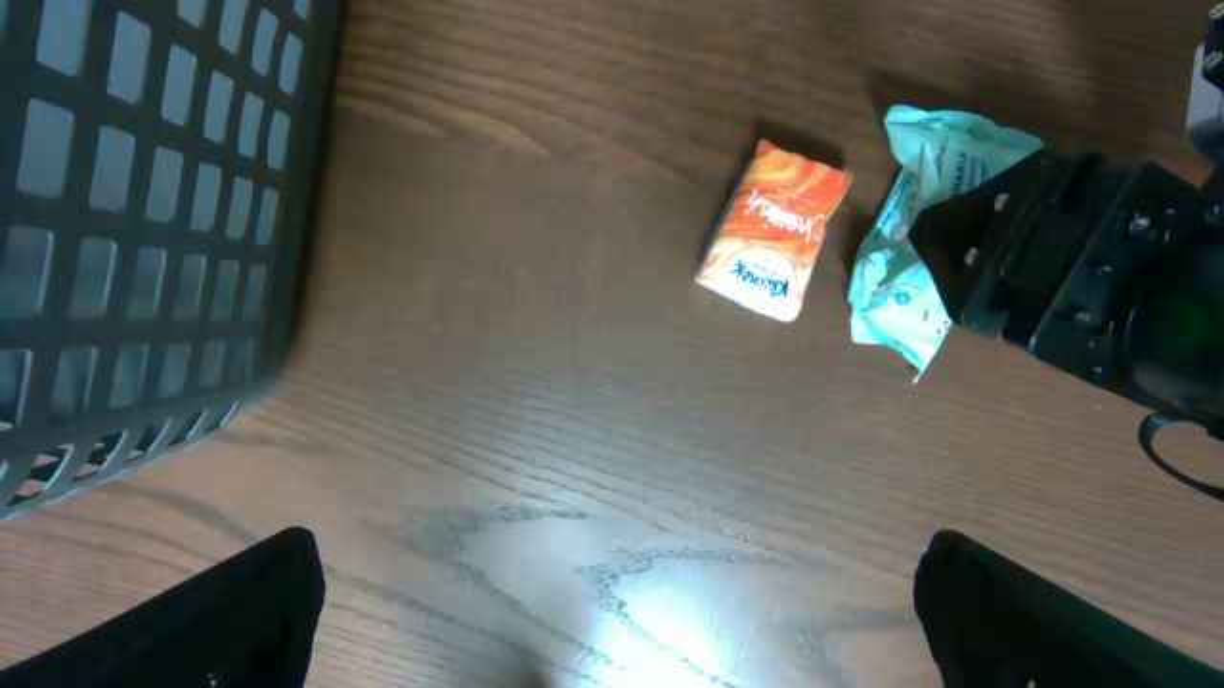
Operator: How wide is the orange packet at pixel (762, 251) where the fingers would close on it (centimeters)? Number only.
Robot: 4.7
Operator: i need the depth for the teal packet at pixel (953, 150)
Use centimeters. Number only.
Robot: 27.0
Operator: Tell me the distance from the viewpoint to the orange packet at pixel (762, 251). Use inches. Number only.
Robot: 11.3
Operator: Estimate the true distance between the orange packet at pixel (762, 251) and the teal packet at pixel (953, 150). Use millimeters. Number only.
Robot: 92
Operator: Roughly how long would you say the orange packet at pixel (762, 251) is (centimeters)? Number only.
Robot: 7.3
